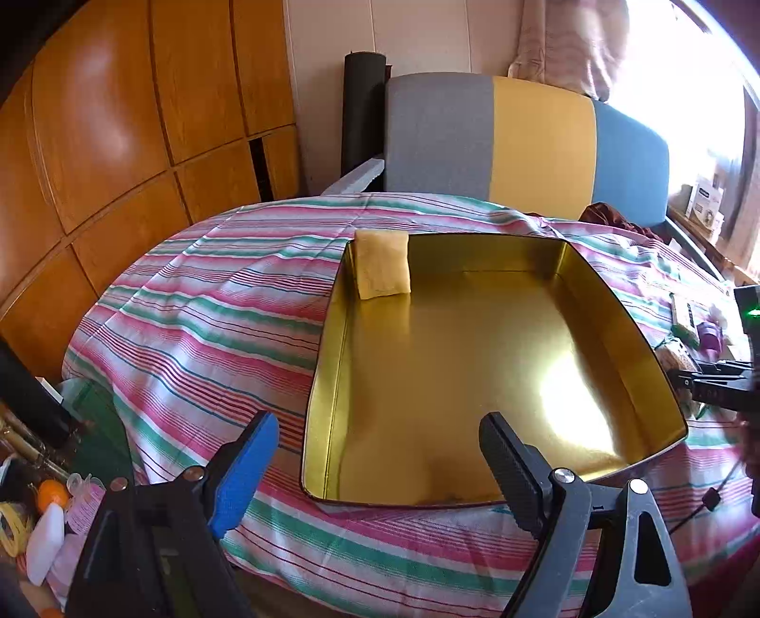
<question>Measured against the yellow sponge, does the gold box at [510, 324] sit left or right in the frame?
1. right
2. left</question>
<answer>1.</answer>
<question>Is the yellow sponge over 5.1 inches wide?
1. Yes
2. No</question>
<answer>2.</answer>
